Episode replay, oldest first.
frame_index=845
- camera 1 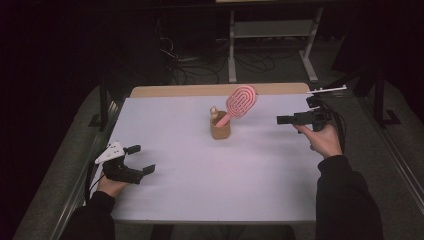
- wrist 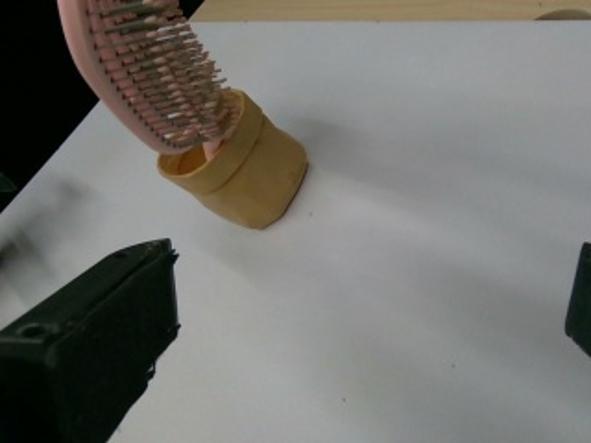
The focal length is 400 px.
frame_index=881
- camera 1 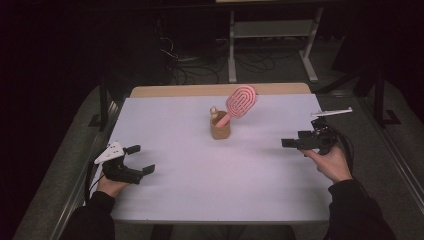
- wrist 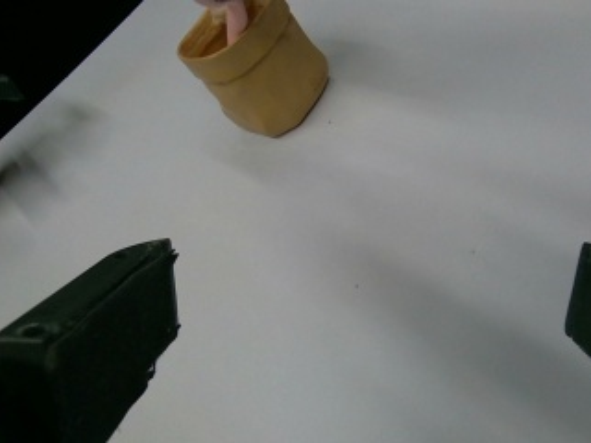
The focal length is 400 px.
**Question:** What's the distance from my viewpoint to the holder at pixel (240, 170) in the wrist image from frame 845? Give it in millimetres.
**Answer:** 264 millimetres

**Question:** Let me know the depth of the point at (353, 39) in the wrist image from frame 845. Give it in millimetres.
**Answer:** 371 millimetres

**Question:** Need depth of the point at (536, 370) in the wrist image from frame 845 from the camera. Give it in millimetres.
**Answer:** 175 millimetres

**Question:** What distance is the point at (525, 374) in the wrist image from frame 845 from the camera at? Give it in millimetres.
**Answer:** 177 millimetres

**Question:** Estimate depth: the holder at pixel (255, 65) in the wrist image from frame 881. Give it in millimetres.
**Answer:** 253 millimetres

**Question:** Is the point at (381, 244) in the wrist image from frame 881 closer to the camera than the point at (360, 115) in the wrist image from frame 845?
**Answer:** Yes

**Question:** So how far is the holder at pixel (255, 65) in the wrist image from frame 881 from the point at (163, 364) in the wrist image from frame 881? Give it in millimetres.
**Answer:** 190 millimetres

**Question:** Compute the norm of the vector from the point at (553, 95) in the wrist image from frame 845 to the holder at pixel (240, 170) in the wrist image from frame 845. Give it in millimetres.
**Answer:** 204 millimetres

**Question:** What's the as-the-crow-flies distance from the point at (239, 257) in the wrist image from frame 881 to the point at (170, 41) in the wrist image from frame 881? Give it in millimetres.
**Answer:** 339 millimetres

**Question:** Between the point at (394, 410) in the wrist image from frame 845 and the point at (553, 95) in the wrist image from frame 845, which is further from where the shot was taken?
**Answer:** The point at (553, 95) in the wrist image from frame 845

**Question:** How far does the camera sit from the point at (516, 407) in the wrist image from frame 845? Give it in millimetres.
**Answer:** 173 millimetres

